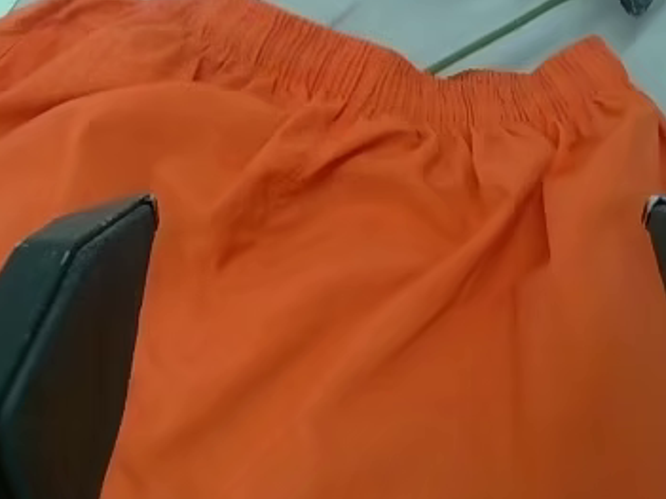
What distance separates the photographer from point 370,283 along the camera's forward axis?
268 millimetres

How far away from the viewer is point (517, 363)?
24.9 cm

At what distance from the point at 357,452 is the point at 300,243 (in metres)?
0.080

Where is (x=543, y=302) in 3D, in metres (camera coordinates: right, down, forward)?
(0.071, 0.017, 0.254)

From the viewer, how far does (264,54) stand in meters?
0.326

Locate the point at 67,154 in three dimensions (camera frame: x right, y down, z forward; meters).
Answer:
(-0.106, -0.038, 0.297)

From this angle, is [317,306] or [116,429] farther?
[317,306]

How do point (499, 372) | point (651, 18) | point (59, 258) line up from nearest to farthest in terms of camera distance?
point (59, 258), point (499, 372), point (651, 18)

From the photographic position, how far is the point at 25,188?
29.7 cm

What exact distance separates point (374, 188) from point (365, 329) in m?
0.058

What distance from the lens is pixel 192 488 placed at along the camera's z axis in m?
0.241

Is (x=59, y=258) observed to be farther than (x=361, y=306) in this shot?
No

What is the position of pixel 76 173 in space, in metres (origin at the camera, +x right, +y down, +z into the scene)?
(-0.101, -0.030, 0.292)

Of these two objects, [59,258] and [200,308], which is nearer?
[59,258]

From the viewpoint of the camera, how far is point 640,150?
268 mm

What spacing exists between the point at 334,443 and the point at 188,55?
18.3 centimetres

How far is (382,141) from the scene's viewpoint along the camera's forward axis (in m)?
0.295

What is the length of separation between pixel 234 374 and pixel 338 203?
0.076m

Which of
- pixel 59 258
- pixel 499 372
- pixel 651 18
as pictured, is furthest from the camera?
pixel 651 18

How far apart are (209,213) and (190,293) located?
0.104 ft

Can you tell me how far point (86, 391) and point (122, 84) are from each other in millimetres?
262

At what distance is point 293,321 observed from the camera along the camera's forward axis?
26.2cm

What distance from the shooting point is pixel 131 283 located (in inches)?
3.68
